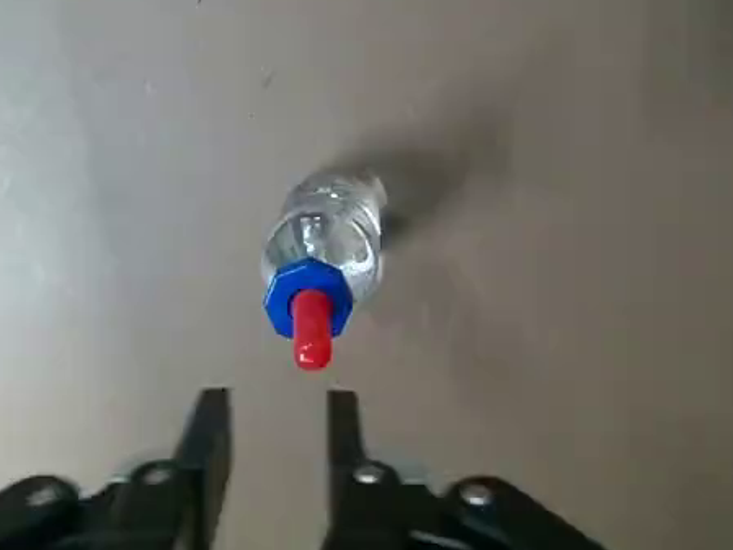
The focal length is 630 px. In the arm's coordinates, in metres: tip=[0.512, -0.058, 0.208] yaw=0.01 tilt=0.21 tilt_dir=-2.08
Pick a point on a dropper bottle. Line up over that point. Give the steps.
Dropper bottle: at (325, 243)
Spot straight below the gripper: (328, 237)
Offset right in the picture ≈ -0.001 m
Offset up in the picture ≈ -0.003 m
Picture right, in the arm's axes = (cos(yaw), sin(yaw)) = (cos(0.01), sin(0.01)) = (1.000, 0.010)
Picture up, in the arm's axes = (-sin(yaw), cos(yaw)) = (-0.010, 1.000)
Move = offset right × picture right + offset up × picture up = -0.001 × (1.000, 0.010) + (-0.003) × (-0.010, 1.000) = (-0.001, -0.003) m
Goal = tip + move = (0.512, -0.058) + (-0.001, -0.003) = (0.511, -0.061) m
Length of the move = √((-0.001)² + (-0.003)²) = 0.003 m
Lined up before the move (within 0.02 m)? 0.003 < 0.02, so yes
